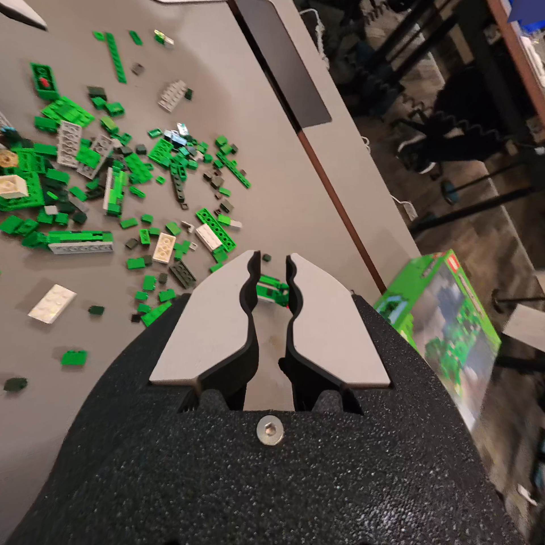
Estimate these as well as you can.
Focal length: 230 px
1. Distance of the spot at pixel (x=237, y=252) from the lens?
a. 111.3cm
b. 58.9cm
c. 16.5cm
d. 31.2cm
d
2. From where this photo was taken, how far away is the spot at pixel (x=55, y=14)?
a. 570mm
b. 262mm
b
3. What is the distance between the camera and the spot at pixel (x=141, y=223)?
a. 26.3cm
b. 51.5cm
a
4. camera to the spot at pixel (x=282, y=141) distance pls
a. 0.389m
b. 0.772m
a
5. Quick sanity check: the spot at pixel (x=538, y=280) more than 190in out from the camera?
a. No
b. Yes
a
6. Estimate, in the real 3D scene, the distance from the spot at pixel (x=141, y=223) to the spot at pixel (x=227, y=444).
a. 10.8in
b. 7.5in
a
